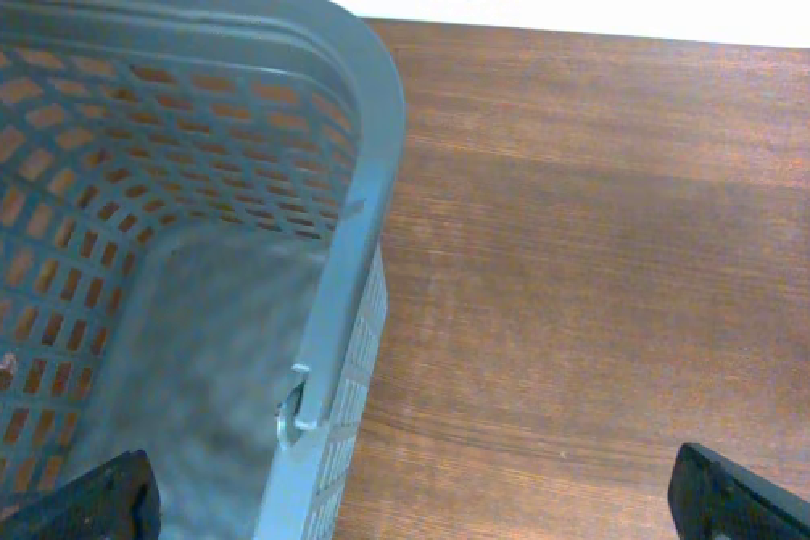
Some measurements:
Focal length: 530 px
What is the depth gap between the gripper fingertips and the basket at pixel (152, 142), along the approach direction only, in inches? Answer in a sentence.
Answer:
The fingertips would draw even with the basket at pixel (152, 142) after a forward move of 11.3 inches.
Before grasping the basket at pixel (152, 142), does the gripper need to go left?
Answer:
Yes
